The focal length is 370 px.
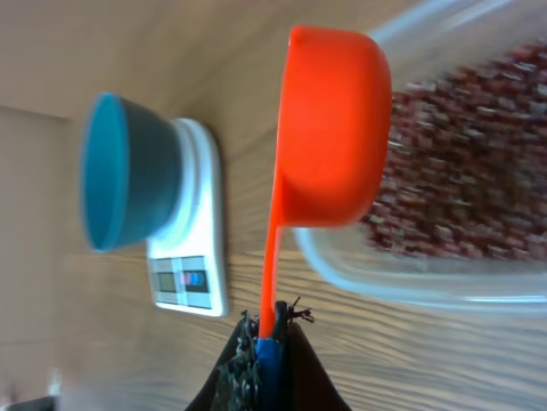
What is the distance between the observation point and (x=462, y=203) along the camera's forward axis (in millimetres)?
175

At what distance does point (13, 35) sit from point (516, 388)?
842 mm

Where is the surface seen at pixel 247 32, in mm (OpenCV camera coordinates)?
(-26, -176, 375)

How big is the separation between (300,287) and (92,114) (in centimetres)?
31.1

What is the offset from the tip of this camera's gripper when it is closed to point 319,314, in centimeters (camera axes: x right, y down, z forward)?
(3.4, 4.8, 18.6)

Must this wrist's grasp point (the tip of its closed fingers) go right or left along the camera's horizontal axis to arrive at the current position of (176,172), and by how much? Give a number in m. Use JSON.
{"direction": "left", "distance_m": 0.098}

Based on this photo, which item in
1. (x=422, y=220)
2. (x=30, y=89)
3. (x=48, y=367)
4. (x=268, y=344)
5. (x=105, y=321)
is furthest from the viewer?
(x=48, y=367)

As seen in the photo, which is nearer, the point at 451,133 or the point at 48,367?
the point at 451,133

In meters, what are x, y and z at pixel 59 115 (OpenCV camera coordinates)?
(-0.588, -0.246, 1.022)

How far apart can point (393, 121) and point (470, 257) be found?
0.259 ft

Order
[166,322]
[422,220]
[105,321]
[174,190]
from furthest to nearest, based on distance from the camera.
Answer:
[105,321], [166,322], [174,190], [422,220]

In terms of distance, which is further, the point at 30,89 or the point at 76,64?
the point at 30,89

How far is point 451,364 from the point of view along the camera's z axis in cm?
20.3

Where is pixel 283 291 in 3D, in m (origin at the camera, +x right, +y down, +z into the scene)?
(0.008, 0.073, 0.314)

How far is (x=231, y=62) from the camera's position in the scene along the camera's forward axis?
396mm

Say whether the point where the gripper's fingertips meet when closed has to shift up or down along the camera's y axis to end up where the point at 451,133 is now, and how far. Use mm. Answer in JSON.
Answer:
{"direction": "up", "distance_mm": 70}

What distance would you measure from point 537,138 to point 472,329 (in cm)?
10.4

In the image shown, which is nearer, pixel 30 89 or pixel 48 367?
pixel 30 89

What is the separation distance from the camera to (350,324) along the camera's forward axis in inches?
10.17

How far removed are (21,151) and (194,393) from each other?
90.0cm

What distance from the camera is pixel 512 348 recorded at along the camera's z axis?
0.592 ft

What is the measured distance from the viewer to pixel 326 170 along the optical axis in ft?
0.314

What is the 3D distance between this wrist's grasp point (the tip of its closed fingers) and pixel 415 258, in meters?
0.122

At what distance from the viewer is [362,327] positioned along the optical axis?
250mm

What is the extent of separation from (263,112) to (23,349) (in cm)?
101.1

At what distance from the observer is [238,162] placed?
1.229 feet

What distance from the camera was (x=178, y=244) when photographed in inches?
16.31
